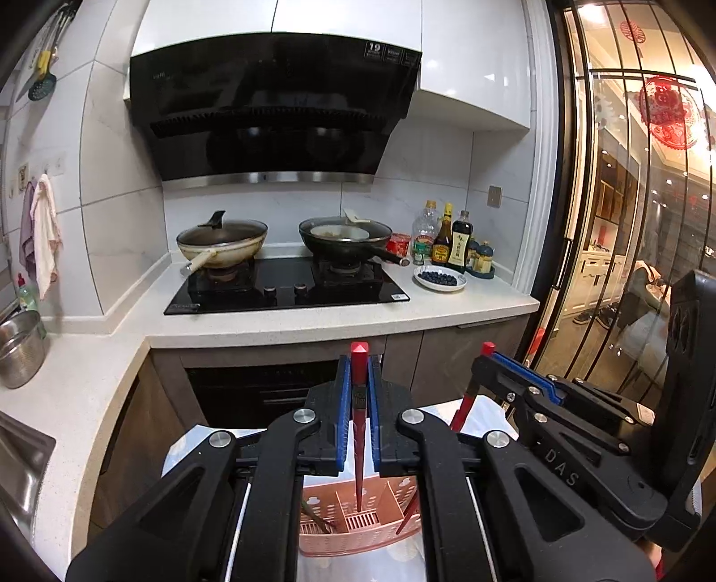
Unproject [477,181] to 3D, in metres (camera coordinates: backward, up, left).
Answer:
(-1.198, 0.538, -0.588)

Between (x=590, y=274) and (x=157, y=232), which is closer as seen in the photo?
(x=157, y=232)

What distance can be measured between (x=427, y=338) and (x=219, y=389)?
650 mm

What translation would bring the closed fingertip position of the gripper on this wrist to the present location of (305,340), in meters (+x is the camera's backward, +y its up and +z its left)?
(-0.558, -0.091, 0.135)

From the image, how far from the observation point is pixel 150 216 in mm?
809

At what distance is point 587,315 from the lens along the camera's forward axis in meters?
2.568

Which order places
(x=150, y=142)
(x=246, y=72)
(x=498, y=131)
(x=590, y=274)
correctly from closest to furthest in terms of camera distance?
1. (x=246, y=72)
2. (x=150, y=142)
3. (x=498, y=131)
4. (x=590, y=274)

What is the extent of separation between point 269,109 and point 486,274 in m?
1.042

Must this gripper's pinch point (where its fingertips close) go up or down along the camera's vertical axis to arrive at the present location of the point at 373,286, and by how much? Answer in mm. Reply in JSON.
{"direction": "up", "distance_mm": 48}

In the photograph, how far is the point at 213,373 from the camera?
677 millimetres

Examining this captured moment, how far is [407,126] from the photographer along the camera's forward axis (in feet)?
3.552

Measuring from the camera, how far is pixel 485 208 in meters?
1.174

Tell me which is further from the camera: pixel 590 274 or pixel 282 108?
pixel 590 274

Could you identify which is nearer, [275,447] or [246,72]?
[275,447]

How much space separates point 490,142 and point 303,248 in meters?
1.009

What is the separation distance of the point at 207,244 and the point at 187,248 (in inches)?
2.60

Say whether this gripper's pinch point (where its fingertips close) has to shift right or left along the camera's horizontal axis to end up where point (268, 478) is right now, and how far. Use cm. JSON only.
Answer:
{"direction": "left", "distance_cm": 2.0}

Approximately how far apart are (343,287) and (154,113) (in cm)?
86.1

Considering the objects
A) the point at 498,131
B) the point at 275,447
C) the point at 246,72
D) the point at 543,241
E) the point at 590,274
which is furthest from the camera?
the point at 590,274

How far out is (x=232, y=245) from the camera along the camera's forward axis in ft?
2.431

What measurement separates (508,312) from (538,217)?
389mm

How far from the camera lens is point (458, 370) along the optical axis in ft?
3.099

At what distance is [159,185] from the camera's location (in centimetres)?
85.5

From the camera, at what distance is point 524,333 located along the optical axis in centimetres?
99.7

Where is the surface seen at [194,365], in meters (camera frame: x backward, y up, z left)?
(-0.646, -0.207, 0.455)

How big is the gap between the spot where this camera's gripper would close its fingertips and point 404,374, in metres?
0.792

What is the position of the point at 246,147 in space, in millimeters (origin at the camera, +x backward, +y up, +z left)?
(-843, 519, 407)
